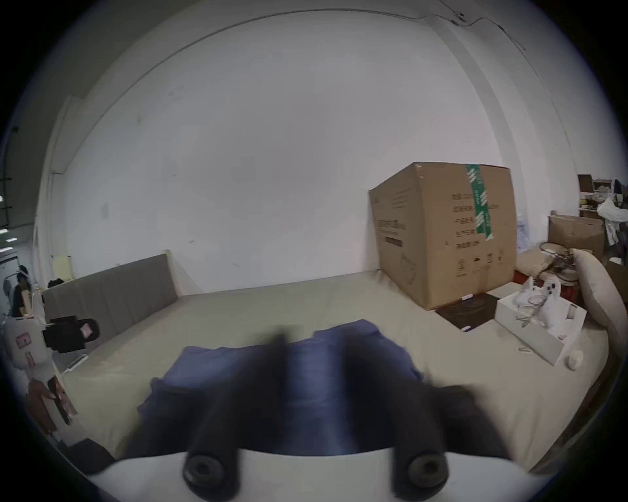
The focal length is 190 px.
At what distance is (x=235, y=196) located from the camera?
3.647 ft

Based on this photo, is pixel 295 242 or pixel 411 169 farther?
pixel 295 242

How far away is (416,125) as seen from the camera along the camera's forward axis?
0.992 meters

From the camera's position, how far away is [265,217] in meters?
1.129

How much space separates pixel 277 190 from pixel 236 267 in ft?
1.895

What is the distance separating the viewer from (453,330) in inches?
15.69

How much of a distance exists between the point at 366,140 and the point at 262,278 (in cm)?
113.6

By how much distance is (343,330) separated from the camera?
1.596ft

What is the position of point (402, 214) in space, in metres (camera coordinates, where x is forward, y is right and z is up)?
(0.675, 0.350, 0.147)

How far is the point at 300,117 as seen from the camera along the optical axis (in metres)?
1.023

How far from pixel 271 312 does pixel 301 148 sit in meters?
0.969

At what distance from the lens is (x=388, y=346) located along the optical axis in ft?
1.281

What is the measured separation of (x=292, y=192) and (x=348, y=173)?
1.211 feet

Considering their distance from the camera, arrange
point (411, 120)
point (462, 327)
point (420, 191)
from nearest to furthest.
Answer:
1. point (462, 327)
2. point (420, 191)
3. point (411, 120)

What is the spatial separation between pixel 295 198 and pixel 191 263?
0.903 metres

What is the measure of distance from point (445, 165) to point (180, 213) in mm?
1584

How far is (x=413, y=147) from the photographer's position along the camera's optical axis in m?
1.024

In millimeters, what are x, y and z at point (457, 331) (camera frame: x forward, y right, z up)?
(386, 402, -226)

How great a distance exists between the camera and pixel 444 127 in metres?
0.975

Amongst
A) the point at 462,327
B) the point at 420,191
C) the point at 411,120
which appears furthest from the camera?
the point at 411,120

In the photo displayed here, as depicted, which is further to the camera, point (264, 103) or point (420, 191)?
point (264, 103)

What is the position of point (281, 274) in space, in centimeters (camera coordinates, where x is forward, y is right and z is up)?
(118.0, -21.0, -15.1)

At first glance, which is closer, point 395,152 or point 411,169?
point 411,169
